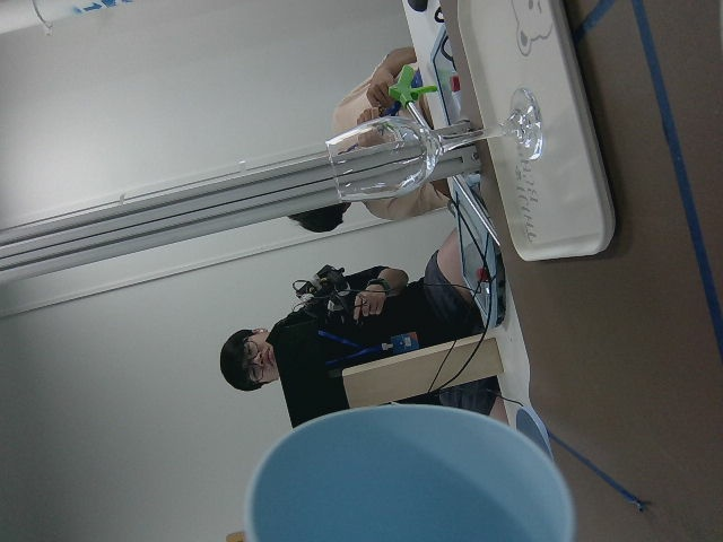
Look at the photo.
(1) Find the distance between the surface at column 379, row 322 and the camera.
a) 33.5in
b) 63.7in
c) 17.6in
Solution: b
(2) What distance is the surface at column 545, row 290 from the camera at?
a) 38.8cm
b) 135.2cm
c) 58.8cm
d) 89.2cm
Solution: c
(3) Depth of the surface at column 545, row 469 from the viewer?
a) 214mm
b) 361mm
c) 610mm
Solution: a
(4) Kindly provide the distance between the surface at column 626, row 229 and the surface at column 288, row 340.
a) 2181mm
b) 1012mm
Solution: b
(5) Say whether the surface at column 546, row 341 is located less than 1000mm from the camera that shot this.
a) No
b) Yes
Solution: b
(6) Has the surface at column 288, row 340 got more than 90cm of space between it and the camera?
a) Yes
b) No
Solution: a
